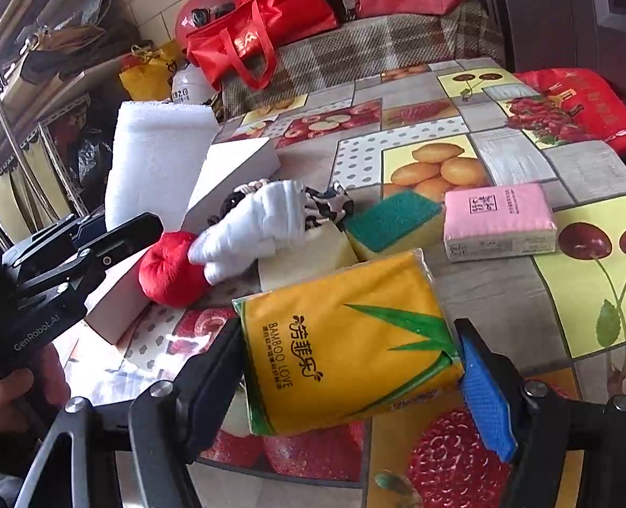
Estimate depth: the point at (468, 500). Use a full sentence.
Relative to the camera, the point at (468, 500) sits at a depth of 99 millimetres.
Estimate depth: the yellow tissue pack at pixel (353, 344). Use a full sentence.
Relative to the camera, the yellow tissue pack at pixel (353, 344) sits at a depth of 99 millimetres.
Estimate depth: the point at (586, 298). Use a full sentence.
Relative to the camera, the point at (586, 298) sits at a depth of 137 millimetres.
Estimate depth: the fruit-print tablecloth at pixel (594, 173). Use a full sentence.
Relative to the camera, the fruit-print tablecloth at pixel (594, 173) sits at a depth of 192 millimetres.
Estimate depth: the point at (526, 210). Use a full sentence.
Relative to the camera, the point at (526, 210) sits at a depth of 169 millimetres.
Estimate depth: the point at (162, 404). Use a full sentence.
Relative to the camera, the point at (162, 404) sits at a depth of 70 millimetres.
